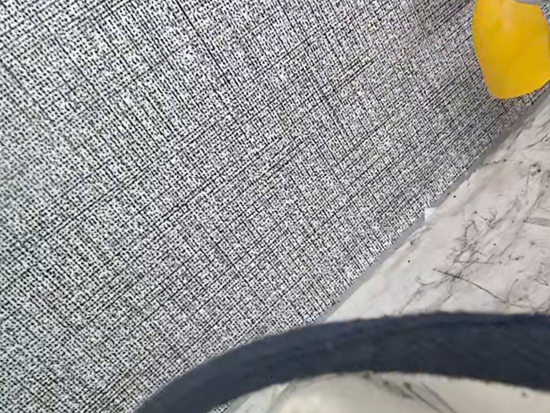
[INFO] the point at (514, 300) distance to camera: 18 in
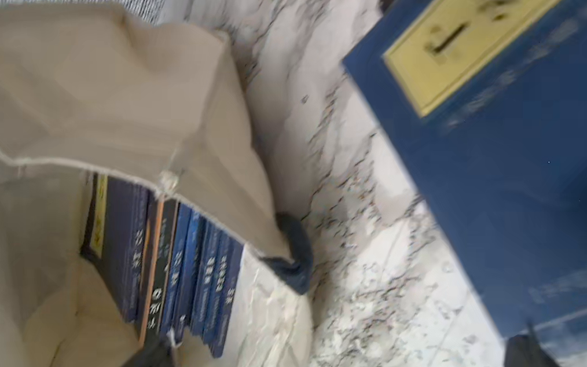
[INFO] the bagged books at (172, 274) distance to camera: 14 in
